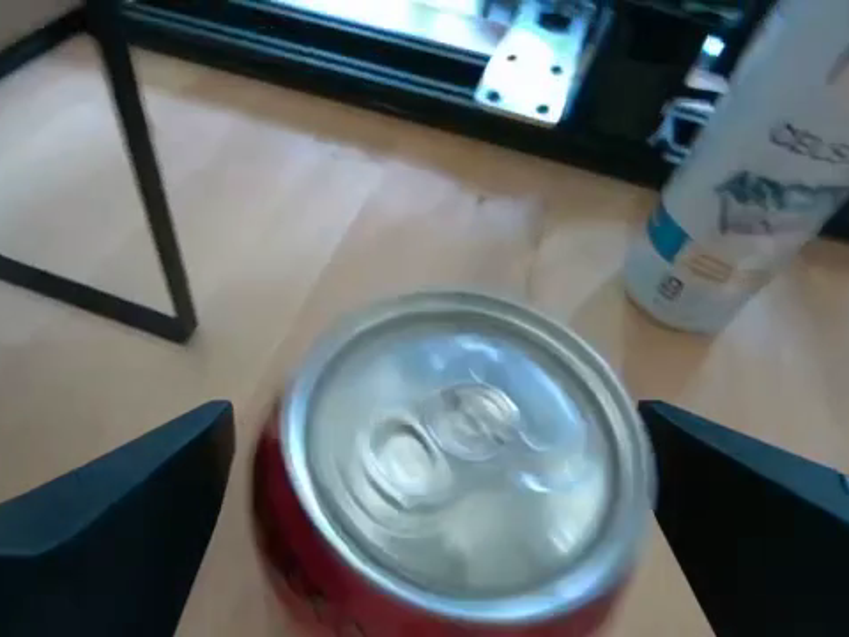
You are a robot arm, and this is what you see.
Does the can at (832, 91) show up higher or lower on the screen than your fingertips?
In the picture, the can at (832, 91) appears higher than the fingertips.

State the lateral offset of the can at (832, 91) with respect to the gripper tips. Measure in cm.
13.3 centimetres to the right.

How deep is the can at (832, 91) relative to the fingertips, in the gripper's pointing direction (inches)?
The can at (832, 91) is 3.8 inches ahead.

